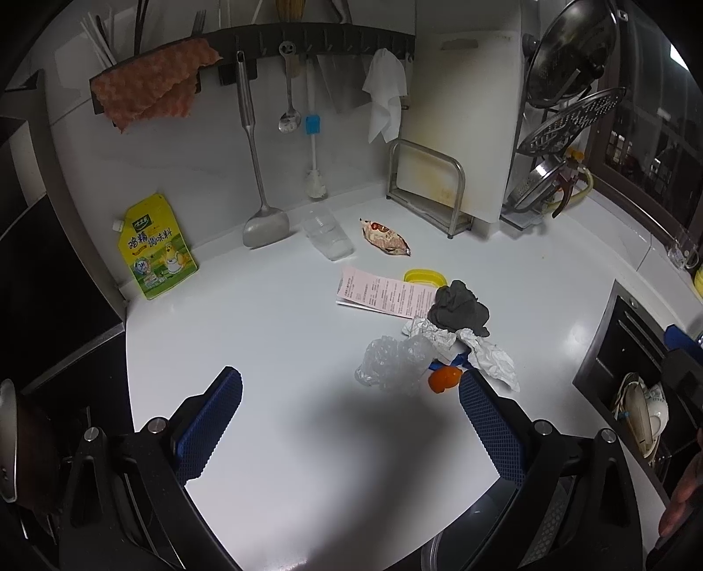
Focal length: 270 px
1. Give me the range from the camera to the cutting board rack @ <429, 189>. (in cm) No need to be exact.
54cm
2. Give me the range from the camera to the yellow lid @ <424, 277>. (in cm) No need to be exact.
43cm
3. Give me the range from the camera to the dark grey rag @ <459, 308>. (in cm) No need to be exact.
36cm
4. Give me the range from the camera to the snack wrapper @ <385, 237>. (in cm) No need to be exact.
51cm
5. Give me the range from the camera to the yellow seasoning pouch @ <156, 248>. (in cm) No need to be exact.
40cm
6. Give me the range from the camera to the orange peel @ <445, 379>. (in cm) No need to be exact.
30cm
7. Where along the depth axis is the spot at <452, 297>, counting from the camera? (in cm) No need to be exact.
36cm
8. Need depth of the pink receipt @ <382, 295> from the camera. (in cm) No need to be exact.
40cm
